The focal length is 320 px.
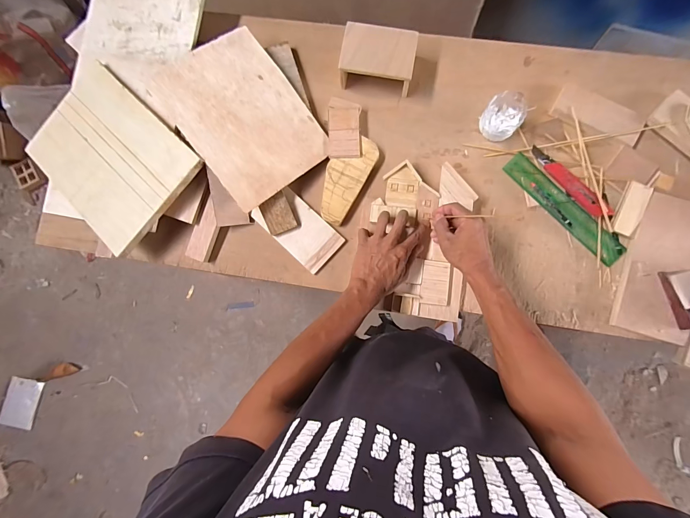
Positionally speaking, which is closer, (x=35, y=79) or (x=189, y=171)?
(x=189, y=171)

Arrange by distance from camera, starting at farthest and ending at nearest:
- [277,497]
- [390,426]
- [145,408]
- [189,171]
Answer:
1. [145,408]
2. [189,171]
3. [390,426]
4. [277,497]

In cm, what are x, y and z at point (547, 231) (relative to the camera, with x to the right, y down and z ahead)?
(36.9, -5.0, 58.7)

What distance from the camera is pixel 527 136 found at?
23.78 inches

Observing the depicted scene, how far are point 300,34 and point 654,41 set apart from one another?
35.62 inches

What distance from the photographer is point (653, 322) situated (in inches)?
21.34

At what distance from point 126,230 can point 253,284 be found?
2.689 ft

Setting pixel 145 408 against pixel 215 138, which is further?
pixel 145 408

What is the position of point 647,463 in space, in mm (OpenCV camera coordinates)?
(1172, 793, 1248)

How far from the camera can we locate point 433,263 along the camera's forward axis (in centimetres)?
56.7

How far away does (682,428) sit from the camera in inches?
49.31

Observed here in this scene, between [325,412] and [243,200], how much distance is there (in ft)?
1.299

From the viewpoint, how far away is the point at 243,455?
0.911ft

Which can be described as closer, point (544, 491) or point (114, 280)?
point (544, 491)

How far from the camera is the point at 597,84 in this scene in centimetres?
59.6

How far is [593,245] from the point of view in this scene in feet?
1.883

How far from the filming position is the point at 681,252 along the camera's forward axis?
552mm

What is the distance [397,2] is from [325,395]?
91.5 centimetres

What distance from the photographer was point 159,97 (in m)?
0.551

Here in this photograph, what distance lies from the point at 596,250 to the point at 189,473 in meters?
0.680

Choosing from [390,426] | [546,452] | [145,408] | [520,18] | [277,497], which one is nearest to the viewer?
[277,497]

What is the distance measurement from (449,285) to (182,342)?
3.949 feet

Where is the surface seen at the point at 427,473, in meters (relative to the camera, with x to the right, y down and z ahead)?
(0.062, 0.162, 0.244)
